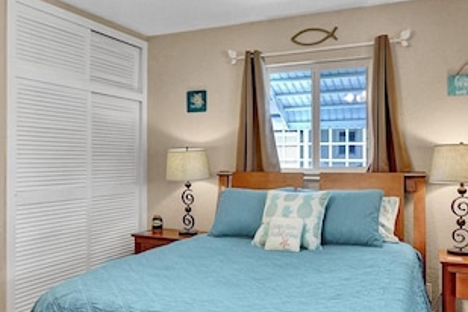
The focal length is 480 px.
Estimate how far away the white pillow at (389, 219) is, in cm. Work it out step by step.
Edges: (389, 196), (388, 242)
Real size ≈ 31.7 cm
Apparent size = √((389 − 388)² + (242 − 196)²) = 46 px
Distance from the camera = focal length × real size ÷ apparent size = 480 × 31.7 ÷ 46 = 330.8 cm
